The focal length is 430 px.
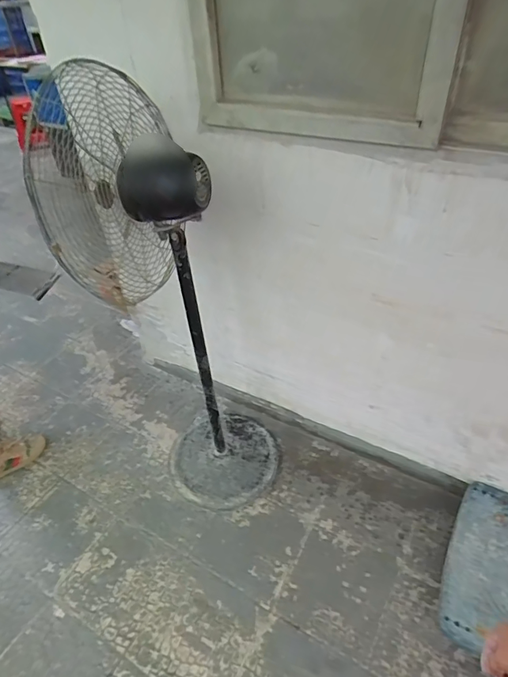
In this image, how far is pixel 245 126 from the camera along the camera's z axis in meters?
1.119

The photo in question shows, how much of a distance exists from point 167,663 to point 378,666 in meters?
0.581

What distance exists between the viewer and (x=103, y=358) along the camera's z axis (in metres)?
2.220

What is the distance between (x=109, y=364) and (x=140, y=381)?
23.6 centimetres

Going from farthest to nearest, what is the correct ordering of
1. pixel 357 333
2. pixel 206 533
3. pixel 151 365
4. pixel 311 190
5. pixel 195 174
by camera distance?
pixel 151 365, pixel 206 533, pixel 357 333, pixel 311 190, pixel 195 174

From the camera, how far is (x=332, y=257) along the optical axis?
1.224 m

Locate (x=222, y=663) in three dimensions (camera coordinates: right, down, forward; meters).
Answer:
(-0.087, 0.902, 1.180)

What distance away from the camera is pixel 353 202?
3.558 feet

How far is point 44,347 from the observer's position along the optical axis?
2.293 meters

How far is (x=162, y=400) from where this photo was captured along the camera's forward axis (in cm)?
195.4

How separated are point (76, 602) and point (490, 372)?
1404 millimetres

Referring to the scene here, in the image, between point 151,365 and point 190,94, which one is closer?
point 190,94

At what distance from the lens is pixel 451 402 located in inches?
49.81

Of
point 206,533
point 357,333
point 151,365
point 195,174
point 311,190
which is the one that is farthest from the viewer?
point 151,365

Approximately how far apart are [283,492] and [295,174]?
1.085 meters

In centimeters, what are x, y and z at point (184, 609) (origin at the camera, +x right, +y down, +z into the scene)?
(-21.2, 82.0, 128.7)

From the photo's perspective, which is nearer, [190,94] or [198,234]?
[190,94]

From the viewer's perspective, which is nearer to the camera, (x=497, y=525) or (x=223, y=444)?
(x=497, y=525)

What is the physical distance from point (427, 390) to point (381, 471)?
1.508 ft

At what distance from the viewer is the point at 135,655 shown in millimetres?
1205

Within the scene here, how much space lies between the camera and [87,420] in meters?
1.906

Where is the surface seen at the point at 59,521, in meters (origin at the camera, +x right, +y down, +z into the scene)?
(-0.704, 0.662, 1.540)

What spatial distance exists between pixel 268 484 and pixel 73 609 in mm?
719
